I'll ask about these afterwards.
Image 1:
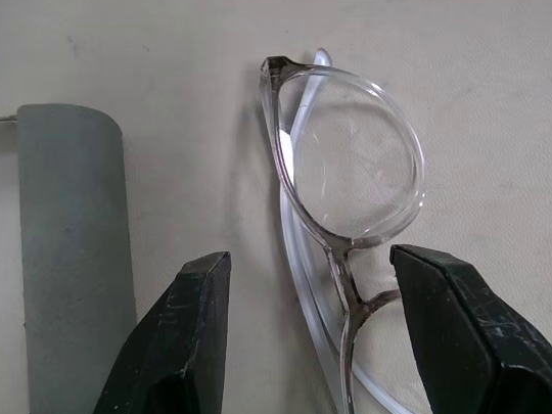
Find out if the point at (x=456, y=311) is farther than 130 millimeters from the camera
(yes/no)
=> No.
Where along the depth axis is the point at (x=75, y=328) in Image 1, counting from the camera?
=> Around 102 millimeters.
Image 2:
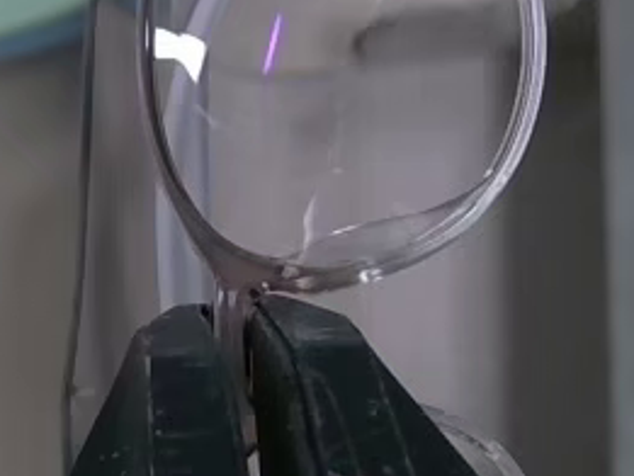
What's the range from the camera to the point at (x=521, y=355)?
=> Around 174 millimeters.
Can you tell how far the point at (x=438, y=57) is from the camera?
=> Around 176 millimeters.
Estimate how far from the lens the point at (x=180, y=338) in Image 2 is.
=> Around 84 millimeters.
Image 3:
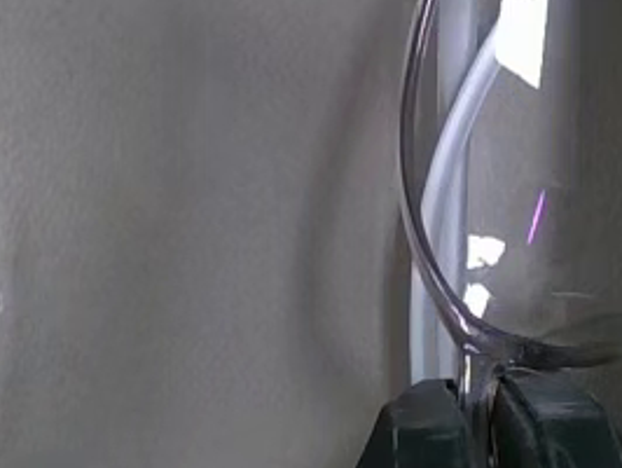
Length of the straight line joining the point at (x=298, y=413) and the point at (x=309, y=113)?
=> Around 45 millimeters.
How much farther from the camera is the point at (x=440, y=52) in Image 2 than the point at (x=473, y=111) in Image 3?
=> 55 millimeters.
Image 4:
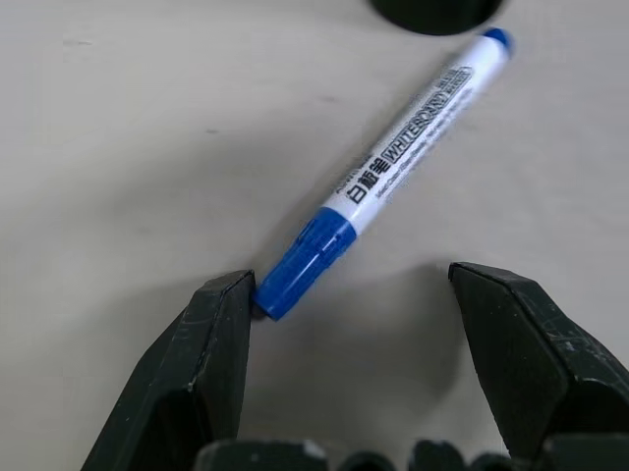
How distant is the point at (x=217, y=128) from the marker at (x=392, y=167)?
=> Around 57 millimeters.
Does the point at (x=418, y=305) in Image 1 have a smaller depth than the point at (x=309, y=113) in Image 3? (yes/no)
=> Yes.
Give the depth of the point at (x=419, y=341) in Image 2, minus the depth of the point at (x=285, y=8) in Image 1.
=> 30 millimeters.
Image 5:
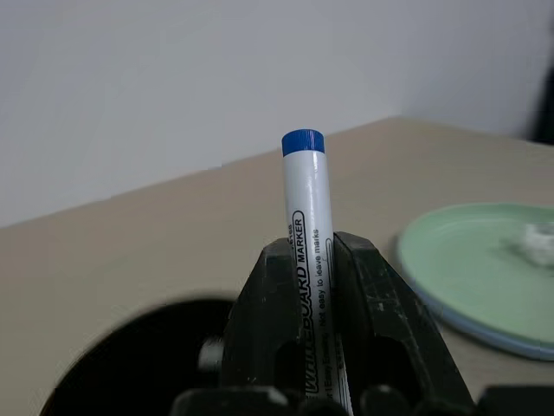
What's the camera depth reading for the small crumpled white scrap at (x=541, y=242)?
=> Around 307 millimeters.
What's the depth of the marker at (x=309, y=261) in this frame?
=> Around 91 millimeters.
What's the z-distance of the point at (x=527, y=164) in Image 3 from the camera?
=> Around 124 millimeters.
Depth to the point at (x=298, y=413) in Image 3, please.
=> Around 134 millimeters.
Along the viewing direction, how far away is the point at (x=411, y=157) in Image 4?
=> Around 113 millimeters.
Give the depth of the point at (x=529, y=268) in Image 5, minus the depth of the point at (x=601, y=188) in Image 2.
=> 112 millimeters.
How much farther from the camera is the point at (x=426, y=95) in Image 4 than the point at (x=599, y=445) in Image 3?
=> 46 millimeters.
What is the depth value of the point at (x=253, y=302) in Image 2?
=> Around 98 millimeters.
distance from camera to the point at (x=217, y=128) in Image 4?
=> Around 123 millimeters.
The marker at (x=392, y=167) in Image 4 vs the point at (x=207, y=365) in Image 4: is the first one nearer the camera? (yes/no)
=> No.
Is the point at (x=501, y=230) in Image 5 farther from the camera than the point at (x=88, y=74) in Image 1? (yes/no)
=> Yes.
